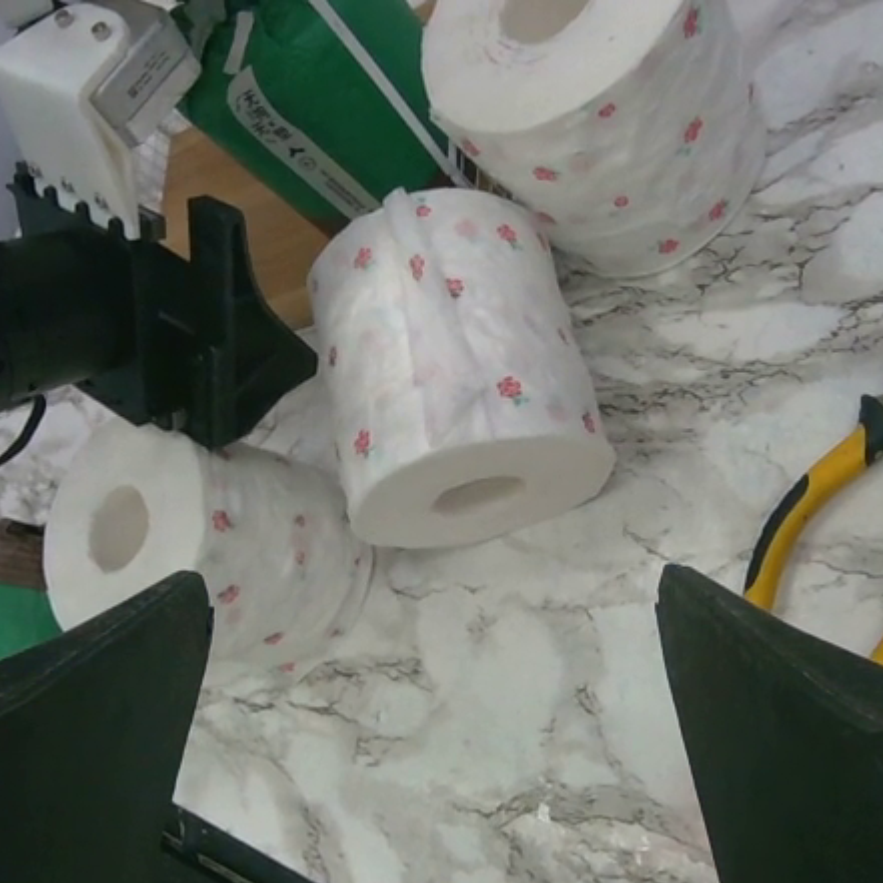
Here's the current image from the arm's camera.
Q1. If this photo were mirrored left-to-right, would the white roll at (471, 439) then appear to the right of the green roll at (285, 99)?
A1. no

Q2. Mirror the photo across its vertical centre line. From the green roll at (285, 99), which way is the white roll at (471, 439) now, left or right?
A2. left

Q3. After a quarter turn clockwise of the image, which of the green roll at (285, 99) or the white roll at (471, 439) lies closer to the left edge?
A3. the white roll

